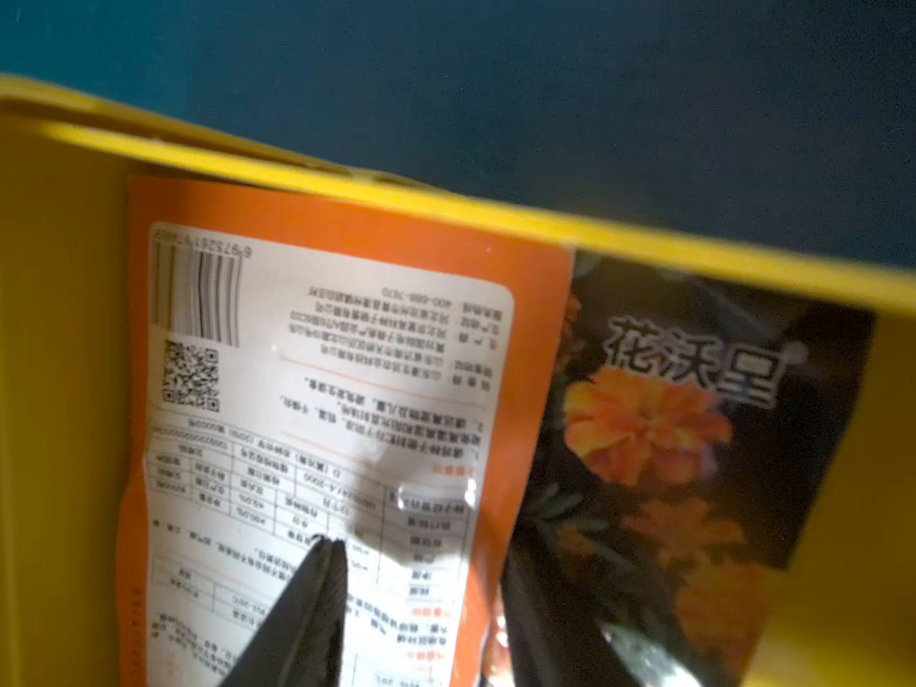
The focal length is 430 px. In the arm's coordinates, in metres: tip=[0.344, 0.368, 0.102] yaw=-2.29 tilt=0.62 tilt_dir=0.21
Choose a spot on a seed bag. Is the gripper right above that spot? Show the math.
Seed bag: pixel (323, 392)
Going straight down, the gripper lands at: (433, 577)
Error right in the image ≈ -0.021 m
Error up in the image ≈ 0.038 m
Image right, in the arm's axes = (cos(yaw), sin(yaw)) = (cos(-2.29), sin(-2.29)) = (-0.659, -0.752)
Image up, in the arm's axes = (-sin(yaw), cos(yaw)) = (0.752, -0.659)
Move = error right * image right + error up * image up = -0.021 * (-0.659, -0.752) + 0.038 * (0.752, -0.659) = (0.042, -0.009) m
Target = tip + move = (0.344, 0.368) + (0.042, -0.009) = (0.386, 0.359) m
Distance to move = sqrt(0.042^2 + (-0.009)^2) = 0.043 m
Lined up (within 0.02 m)? 0.043 >= 0.02, so no
